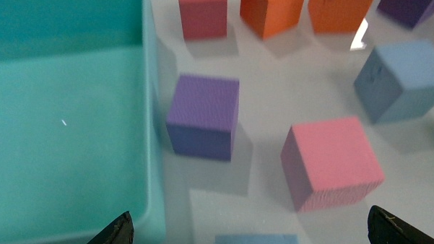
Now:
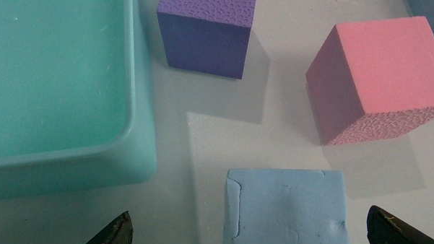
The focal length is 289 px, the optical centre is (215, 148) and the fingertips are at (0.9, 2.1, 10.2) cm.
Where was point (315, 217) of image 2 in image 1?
out of view
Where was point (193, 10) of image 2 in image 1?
[190, 119]
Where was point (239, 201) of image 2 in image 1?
out of view
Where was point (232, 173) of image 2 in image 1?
[217, 239]
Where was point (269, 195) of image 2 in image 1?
out of view
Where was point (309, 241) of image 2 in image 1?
out of view
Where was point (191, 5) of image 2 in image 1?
[189, 116]
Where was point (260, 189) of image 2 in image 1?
out of view
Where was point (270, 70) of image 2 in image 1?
[253, 152]
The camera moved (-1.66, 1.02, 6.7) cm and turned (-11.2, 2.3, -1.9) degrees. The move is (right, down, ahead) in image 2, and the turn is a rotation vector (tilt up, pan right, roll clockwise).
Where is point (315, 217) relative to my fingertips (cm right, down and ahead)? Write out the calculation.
In image 1: out of view, so can't triangulate
Depth by eye ~ 13.9 cm
Right of the camera = (x - centre x) * depth / focal length = (315 - 215) * 13.9 / 289 = 4.8 cm
Down from the camera = (y - centre y) * depth / focal length = (217 - 148) * 13.9 / 289 = 3.3 cm
Offset = (right, down, depth) - fingertips = (4.8, 3.3, 13.9) - (0.9, 2.1, 10.2) = (3.9, 1.2, 3.7) cm
Would closing now pinch that exact spot? no
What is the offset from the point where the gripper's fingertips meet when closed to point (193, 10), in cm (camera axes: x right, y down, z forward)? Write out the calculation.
In image 1: (190, 119)
Lens distortion: small
Without the rotation = (190, 119) rotated by (11.2, -2.3, 1.9) degrees = (179, 59)
Parallax in y = 59 - 10 = 49 px
Pixels from centre = 59 - 148 = -89 px
Depth = (focal length * move down - pixels from centre * move ahead) / parallax = (289 * 1.02 - (-89) * 6.7) / 49 = (294.78 - (-596.3)) / 49 = 891.08 / 49 = 18.2 cm
Right of the camera = (x - centre x) * depth / focal length = (193 - 215) * 18.2 / 289 = -1.4 cm
Down from the camera = (y - centre y) * depth / focal length = (10 - 148) * 18.2 / 289 = -8.7 cm
Offset = (right, down, depth) - fingertips = (-1.4, -8.7, 18.2) - (0.9, 2.1, 10.2) = (-2.3, -10.8, 8.0) cm
Would closing now pinch that exact spot? no
